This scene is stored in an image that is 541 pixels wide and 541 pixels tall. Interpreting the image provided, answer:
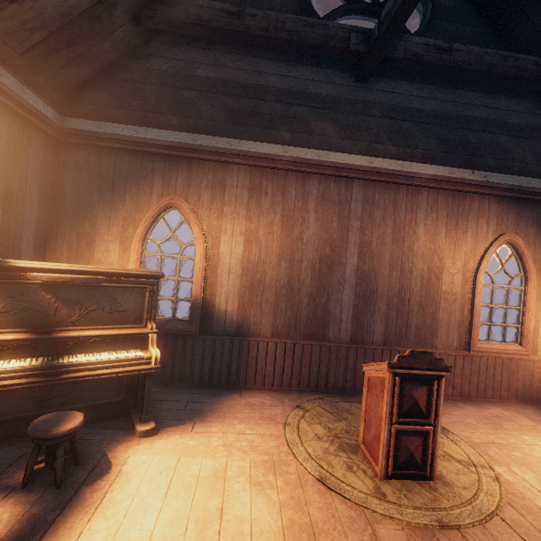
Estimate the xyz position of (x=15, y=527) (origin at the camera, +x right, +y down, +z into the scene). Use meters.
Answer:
(-1.84, 1.86, 2.07)

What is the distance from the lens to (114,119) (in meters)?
4.66

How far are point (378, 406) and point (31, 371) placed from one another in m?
3.52

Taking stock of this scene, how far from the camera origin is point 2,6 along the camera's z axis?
10.2ft

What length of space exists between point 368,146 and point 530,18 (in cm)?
331

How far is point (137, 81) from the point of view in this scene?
468 cm

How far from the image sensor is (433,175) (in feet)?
16.4

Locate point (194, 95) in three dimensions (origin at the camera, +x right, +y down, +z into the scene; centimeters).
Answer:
(-128, -296, 476)

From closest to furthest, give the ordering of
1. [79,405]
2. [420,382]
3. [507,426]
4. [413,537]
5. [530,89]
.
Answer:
[413,537] < [420,382] < [79,405] < [507,426] < [530,89]

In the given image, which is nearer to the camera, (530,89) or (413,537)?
(413,537)

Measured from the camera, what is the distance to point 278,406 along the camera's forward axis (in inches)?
167

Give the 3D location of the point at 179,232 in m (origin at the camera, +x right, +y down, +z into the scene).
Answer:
(-8.05, -3.38, 25.03)

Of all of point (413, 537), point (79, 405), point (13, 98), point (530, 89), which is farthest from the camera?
point (530, 89)

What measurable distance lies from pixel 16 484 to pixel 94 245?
3182mm

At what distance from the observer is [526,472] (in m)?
3.21

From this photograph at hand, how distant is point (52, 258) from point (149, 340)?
2469 millimetres

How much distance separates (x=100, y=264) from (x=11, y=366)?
2213mm

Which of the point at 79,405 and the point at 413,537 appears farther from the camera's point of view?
the point at 79,405

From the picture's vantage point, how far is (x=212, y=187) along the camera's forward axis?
4.76 meters

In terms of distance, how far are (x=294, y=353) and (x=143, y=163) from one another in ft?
13.3

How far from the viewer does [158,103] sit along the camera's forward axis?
15.5 ft

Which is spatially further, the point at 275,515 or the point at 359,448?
the point at 359,448

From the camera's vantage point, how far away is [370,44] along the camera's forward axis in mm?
4323
